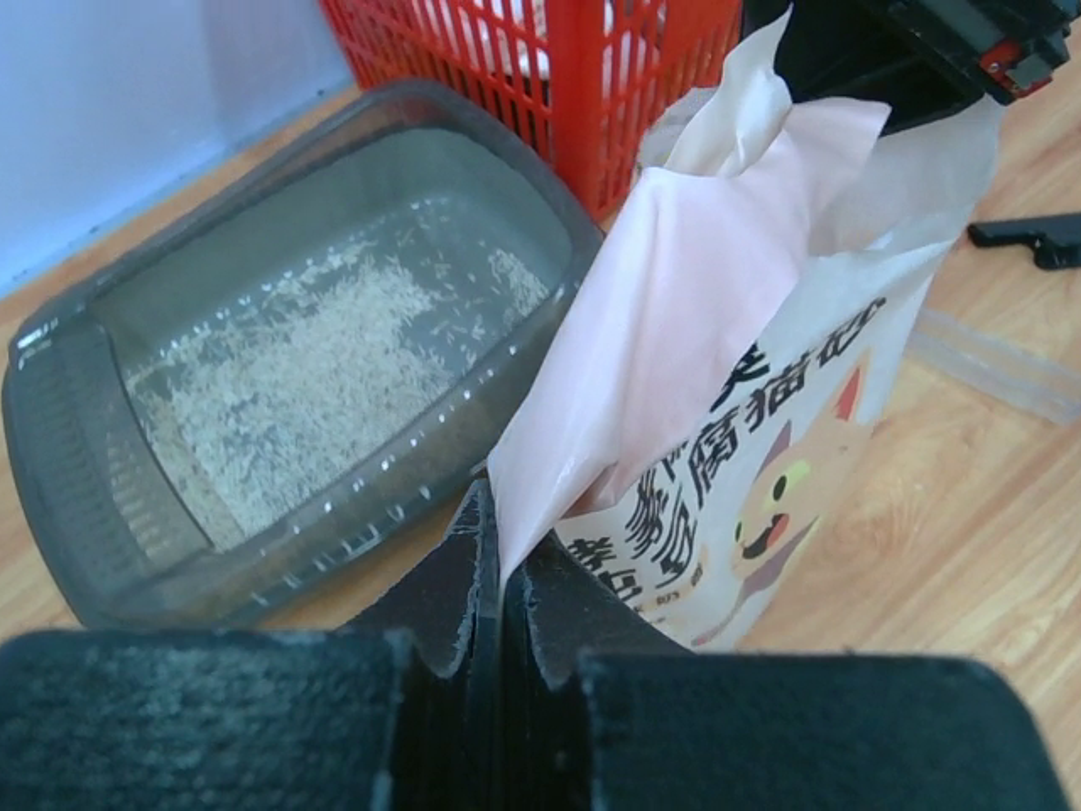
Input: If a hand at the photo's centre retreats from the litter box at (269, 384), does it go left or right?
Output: right
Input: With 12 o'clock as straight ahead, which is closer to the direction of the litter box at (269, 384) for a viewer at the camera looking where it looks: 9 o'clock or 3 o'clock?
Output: 9 o'clock
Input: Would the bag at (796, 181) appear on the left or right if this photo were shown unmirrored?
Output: right
